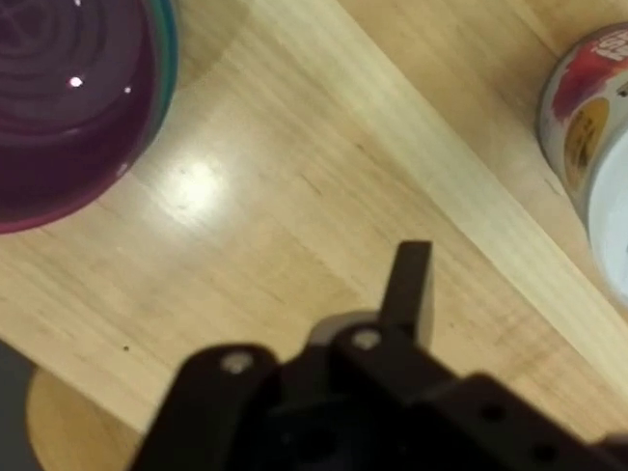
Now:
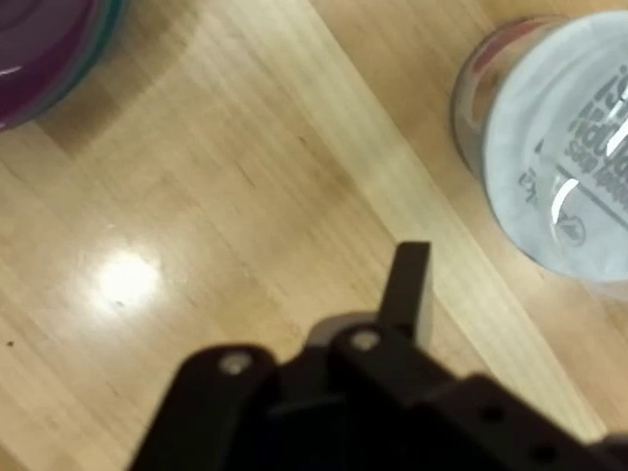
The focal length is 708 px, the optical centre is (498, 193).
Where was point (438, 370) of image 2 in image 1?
on the gripper
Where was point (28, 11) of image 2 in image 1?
[89, 68]
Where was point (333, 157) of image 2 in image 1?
[390, 159]
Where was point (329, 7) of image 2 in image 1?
[369, 17]
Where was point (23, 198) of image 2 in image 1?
[115, 226]
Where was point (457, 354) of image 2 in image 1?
[526, 321]
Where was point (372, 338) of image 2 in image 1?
on the gripper
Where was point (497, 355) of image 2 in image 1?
[563, 319]
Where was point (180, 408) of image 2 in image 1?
on the gripper
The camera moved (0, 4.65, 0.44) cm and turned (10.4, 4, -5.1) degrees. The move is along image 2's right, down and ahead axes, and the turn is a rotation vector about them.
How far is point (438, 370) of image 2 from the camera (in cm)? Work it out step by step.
Match in image 1: it moves with the camera, so can't triangulate
Depth: about 10.5 cm
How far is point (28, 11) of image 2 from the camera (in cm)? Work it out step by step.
Match in image 1: (89, 68)
Lens distortion: small
With the camera's turn undone = (89, 68) rotated by (-10.4, -4, 5.1) degrees = (37, 156)
Parallax in y = 156 - 11 = 145 px
Pixels from centre = 156 - 193 = -37 px
Depth = (focal length * move down - pixels from centre * move ahead) / parallax = (708 * 4.65 - (-37) * 0.44) / 145 = (3292.2 - (-16.28)) / 145 = 3308.48 / 145 = 22.8 cm
